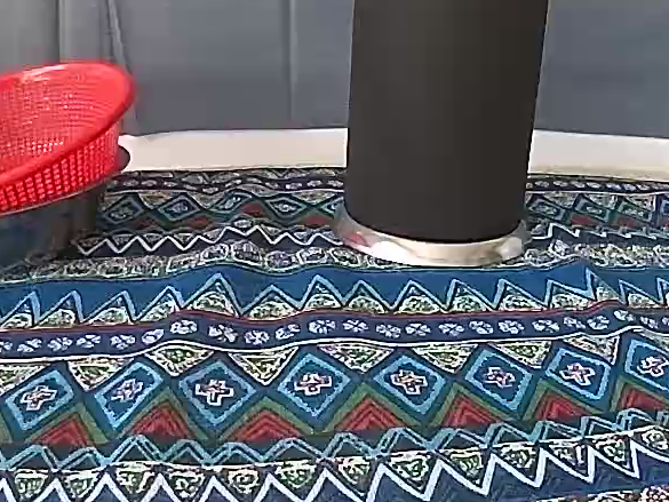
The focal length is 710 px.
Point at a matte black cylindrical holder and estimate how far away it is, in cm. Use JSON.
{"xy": [448, 39], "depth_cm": 33.0}
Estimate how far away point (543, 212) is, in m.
0.48
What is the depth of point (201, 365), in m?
0.27
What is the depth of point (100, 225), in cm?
40.2
